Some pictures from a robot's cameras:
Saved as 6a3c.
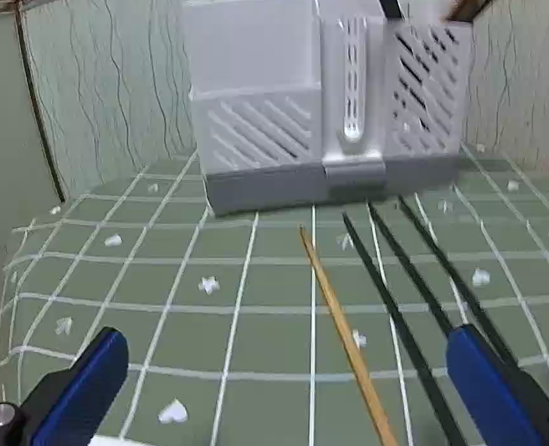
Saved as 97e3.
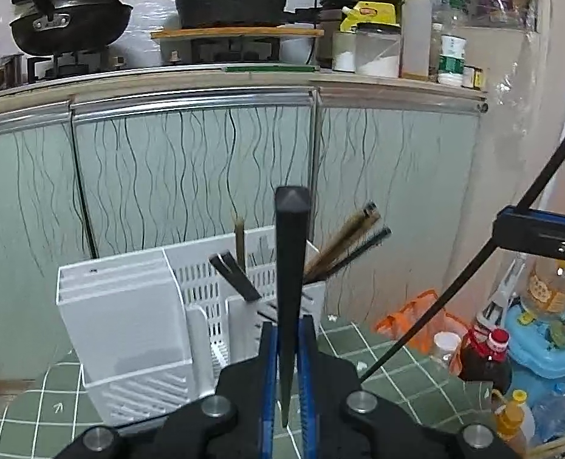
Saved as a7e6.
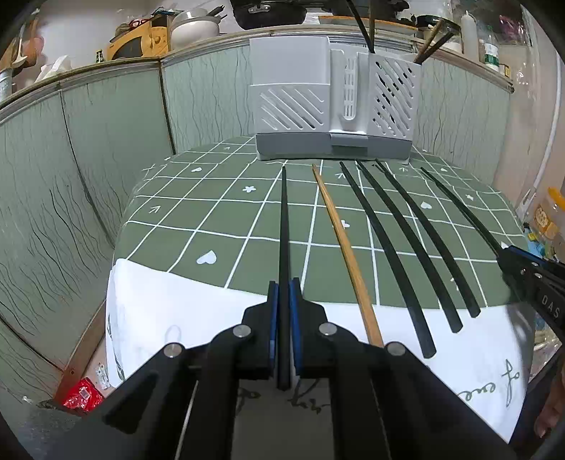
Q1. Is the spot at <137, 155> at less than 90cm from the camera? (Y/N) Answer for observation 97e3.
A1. Y.

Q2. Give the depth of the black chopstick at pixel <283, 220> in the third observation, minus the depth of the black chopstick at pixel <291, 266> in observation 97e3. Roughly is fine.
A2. 10cm.

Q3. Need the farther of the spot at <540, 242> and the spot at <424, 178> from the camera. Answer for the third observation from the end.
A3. The spot at <424, 178>.

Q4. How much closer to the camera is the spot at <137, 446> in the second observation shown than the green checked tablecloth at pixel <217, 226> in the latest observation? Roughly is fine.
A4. 12cm.

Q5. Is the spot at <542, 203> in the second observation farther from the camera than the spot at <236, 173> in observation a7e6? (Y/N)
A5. Y.

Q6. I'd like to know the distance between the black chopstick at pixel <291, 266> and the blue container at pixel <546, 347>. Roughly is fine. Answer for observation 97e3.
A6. ~94cm.

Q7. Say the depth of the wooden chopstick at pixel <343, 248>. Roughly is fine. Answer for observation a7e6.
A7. ~15cm.

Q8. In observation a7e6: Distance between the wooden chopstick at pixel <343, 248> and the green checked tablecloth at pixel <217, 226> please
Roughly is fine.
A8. ~11cm.

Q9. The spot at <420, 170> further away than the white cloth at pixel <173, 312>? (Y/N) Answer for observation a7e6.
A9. Y.

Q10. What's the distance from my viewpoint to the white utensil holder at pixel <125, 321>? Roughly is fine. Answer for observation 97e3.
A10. ~29cm.

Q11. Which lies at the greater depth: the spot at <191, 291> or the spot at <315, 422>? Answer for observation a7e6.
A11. The spot at <191, 291>.

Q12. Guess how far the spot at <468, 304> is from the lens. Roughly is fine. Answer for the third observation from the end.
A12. ~23cm.

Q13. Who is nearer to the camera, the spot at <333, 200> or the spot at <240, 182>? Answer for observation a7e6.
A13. The spot at <333, 200>.

